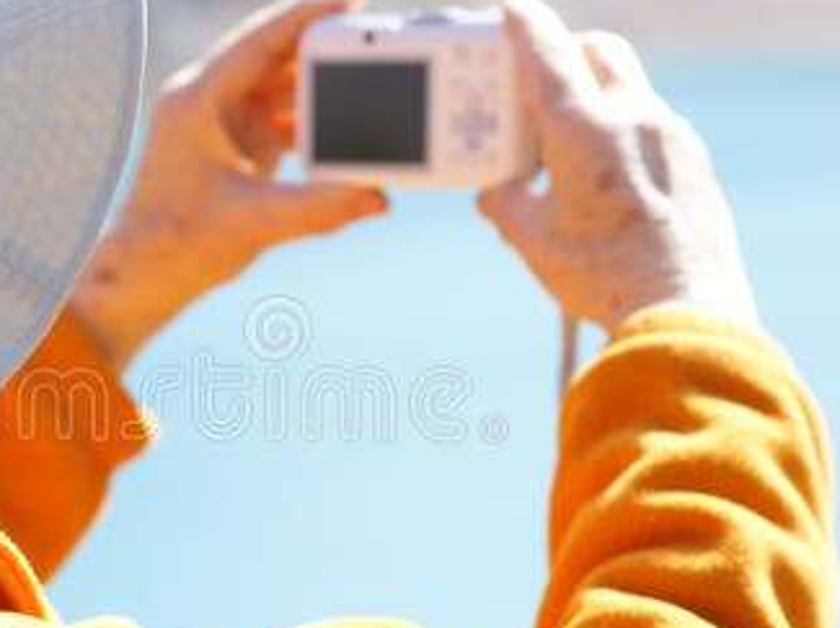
From this photo, how wide is the silver compact camera located at (412,99)?
=> 10cm wide.
